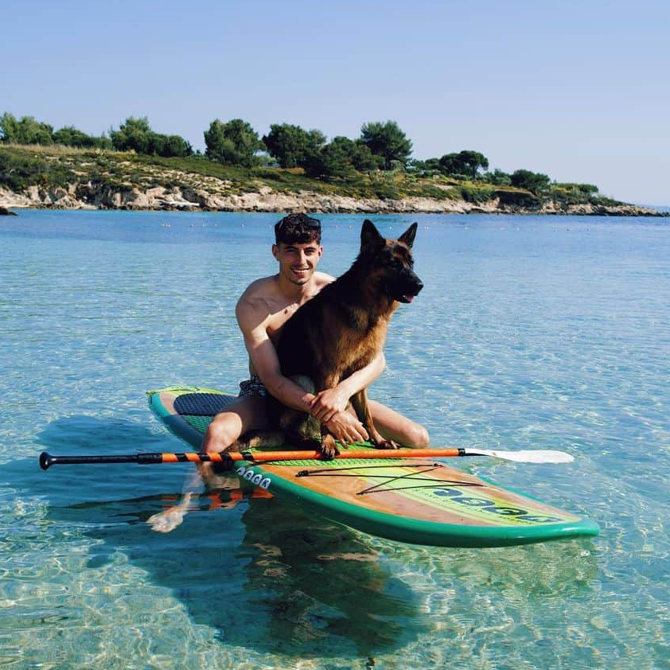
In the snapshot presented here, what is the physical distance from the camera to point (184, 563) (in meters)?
5.01

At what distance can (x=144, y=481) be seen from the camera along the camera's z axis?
260 inches

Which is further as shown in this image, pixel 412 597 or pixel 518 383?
pixel 518 383

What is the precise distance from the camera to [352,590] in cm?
472

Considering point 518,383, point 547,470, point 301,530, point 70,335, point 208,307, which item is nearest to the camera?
point 301,530

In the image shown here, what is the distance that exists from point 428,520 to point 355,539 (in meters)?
1.36

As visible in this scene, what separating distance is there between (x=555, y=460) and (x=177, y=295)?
14.1 meters

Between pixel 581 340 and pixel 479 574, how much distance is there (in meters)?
9.75

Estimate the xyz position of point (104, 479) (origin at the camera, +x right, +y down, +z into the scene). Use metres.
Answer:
(-1.84, 1.15, 6.64)

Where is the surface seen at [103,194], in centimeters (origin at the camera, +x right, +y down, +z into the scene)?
(-2223, -1347, 7821)

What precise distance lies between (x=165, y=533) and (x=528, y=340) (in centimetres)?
966

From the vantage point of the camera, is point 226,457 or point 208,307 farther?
point 208,307

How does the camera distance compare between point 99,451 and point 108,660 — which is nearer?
point 108,660

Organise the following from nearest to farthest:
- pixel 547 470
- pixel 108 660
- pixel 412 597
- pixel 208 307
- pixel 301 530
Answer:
pixel 108 660
pixel 412 597
pixel 301 530
pixel 547 470
pixel 208 307

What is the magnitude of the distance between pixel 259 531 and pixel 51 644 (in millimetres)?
1682

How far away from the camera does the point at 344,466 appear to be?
5.16 metres

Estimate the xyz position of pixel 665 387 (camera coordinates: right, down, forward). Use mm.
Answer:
(4237, 666, 10471)

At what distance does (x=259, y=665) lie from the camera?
13.0 ft

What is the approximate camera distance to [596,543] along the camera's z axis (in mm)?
5620

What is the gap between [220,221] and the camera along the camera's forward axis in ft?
210

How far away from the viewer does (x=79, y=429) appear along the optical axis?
26.6 ft

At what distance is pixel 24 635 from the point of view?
416cm

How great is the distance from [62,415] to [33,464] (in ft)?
5.19
